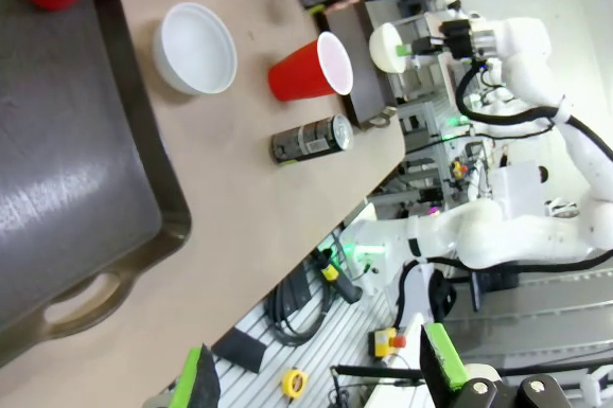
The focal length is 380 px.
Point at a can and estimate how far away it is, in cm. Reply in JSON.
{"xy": [327, 136], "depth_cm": 50.2}
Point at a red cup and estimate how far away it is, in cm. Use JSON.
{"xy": [317, 71], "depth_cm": 51.9}
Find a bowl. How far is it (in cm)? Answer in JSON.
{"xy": [194, 50], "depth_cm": 44.7}
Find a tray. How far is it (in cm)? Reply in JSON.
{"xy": [72, 193], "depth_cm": 30.4}
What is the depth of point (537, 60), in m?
0.664
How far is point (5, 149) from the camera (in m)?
0.251
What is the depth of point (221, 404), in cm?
58.2
